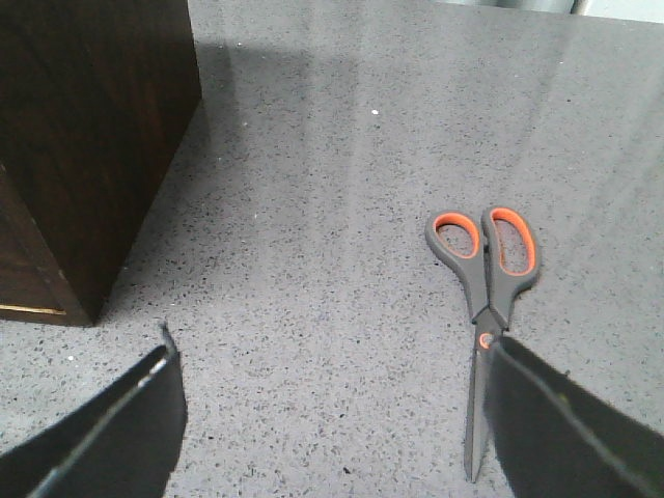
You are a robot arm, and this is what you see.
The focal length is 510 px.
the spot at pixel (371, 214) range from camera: 38.3 centimetres
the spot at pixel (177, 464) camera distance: 25.8 centimetres
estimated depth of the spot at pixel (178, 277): 33.4 centimetres
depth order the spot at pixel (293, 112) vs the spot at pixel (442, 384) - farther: The spot at pixel (293, 112)
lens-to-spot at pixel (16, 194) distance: 22.2 centimetres
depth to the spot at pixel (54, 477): 6.5 centimetres
